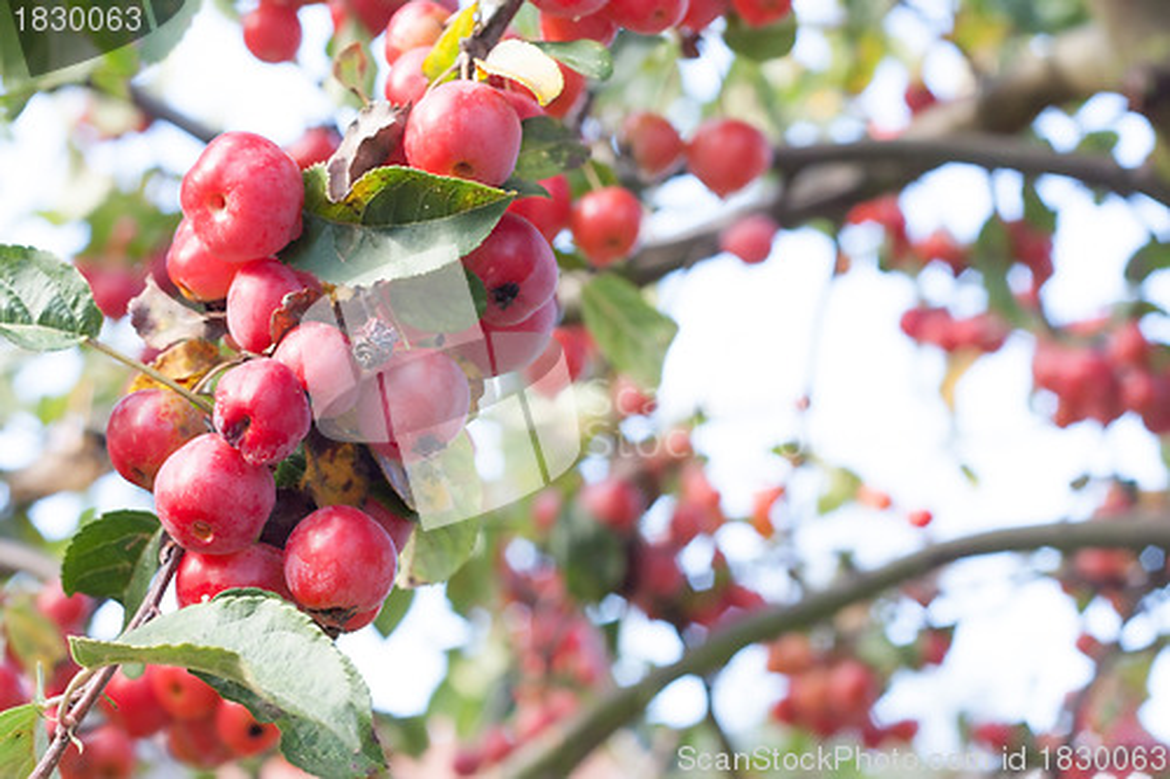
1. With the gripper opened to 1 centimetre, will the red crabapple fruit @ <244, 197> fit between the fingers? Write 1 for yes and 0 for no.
0
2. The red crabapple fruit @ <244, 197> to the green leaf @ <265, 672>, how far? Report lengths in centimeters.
I'd say 9.5 centimetres.
